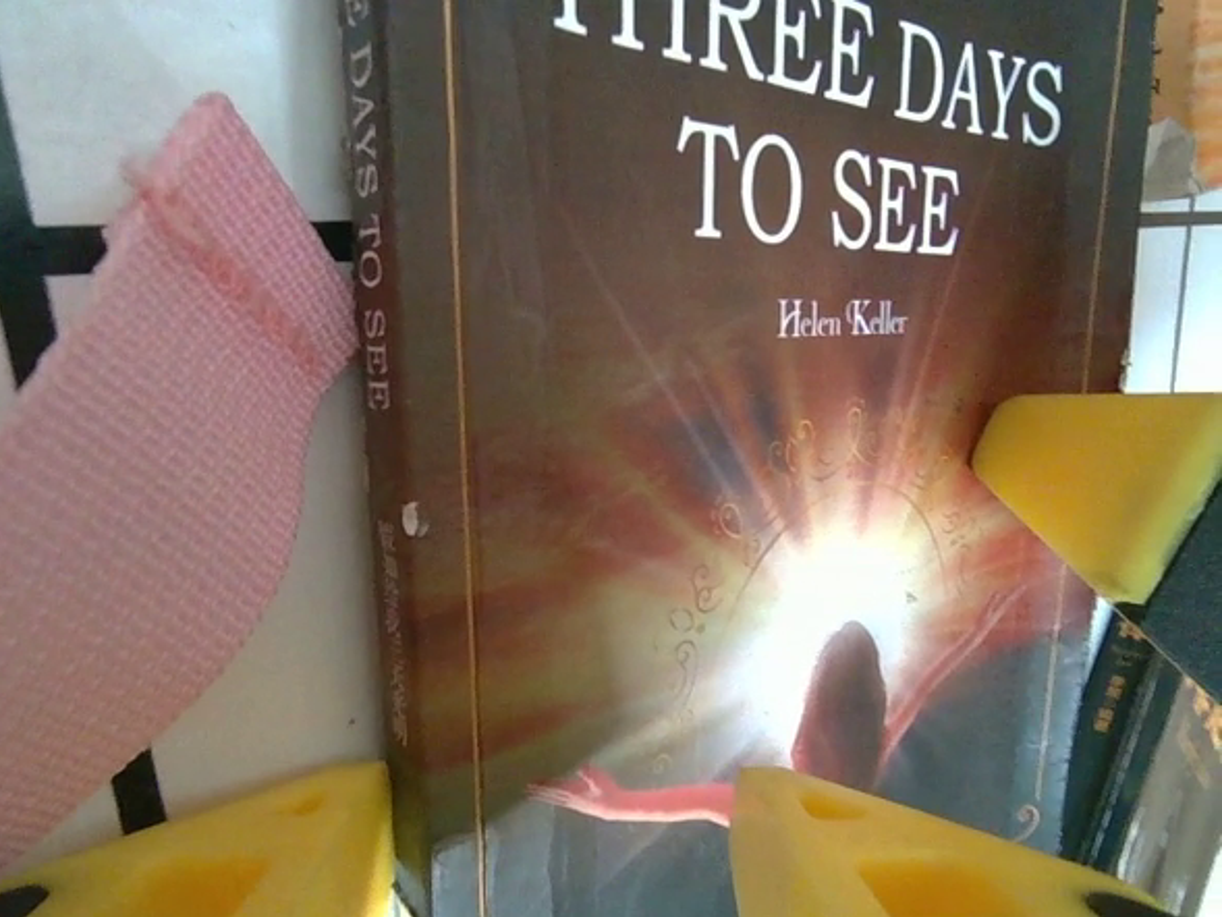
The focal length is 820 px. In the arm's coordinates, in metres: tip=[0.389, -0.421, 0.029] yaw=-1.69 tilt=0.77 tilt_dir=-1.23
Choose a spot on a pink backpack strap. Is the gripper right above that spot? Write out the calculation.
Pink backpack strap: pixel (84, 563)
Spot straight below the gripper: (550, 792)
Gap right in the picture ≈ -0.044 m
Gap up in the picture ≈ 0.032 m
Picture right, in the arm's axes = (cos(yaw), sin(yaw)) = (cos(-1.69), sin(-1.69)) = (-0.119, -0.993)
Picture up, in the arm's axes = (-sin(yaw), cos(yaw)) = (0.993, -0.119)
Move = gap right × picture right + gap up × picture up = -0.044 × (-0.119, -0.993) + 0.032 × (0.993, -0.119) = (0.037, 0.040) m
New position = tip + move = (0.389, -0.421) + (0.037, 0.040) = (0.426, -0.381) m
Length of the move = √(0.037² + 0.040²) = 0.054 m
Lined up (within 0.02 m)? 0.054 ≥ 0.02, so no
